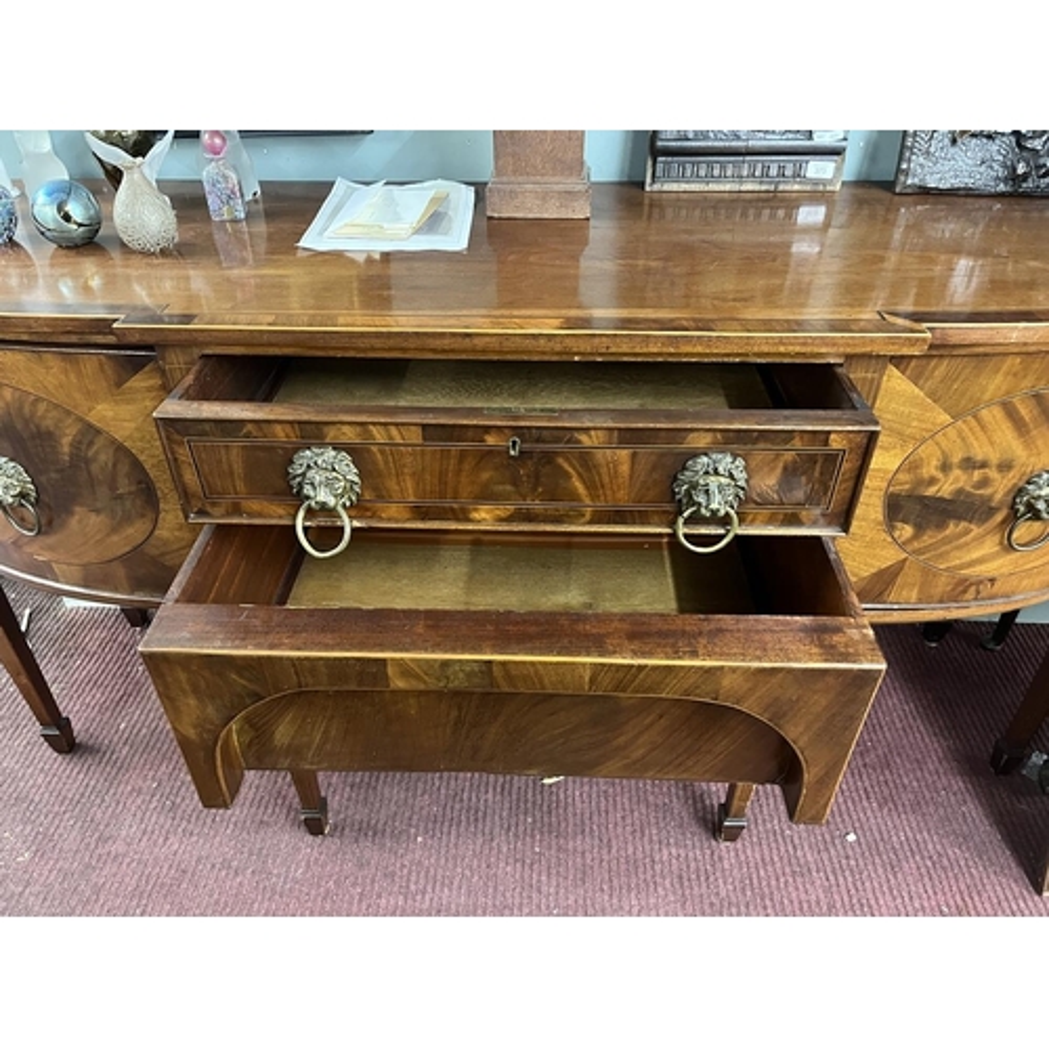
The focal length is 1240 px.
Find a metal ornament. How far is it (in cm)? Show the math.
Position in the image: (324, 491)
Endpoints: (322, 447), (328, 557)
Span in pixels = sqrt((328 - 322)^2 + (557 - 447)^2) = 110 px
Actual span: about 10.8 cm
Distance = focal length * actual span / span in pixels = 1240 * 10.8 / 110 = 121.7 cm
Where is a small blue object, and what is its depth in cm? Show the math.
Position in the image: (66, 212)
Endpoints: (38, 189), (95, 236)
Span in pixels = sqrt((95 - 38)^2 + (236 - 189)^2) = 74 px
Actual span: about 8.2 cm
Distance = focal length * actual span / span in pixels = 1240 * 8.2 / 74 = 137.4 cm
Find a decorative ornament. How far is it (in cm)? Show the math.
Position in the image: (141, 196)
Endpoints: (122, 150), (156, 252)
Span in pixels = sqrt((156 - 122)^2 + (252 - 150)^2) = 108 px
Actual span: about 12.0 cm
Distance = focal length * actual span / span in pixels = 1240 * 12.0 / 108 = 137.8 cm
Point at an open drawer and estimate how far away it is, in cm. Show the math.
Position in the image: (512, 659)
Endpoints: (141, 647), (878, 672)
Span in pixels = sqrt((878 - 141)^2 + (672 - 647)^2) = 737 px
Actual span: about 71.6 cm
Distance = focal length * actual span / span in pixels = 1240 * 71.6 / 737 = 120.5 cm
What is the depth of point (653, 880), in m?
1.627
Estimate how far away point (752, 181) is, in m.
1.542
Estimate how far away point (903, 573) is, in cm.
143.0
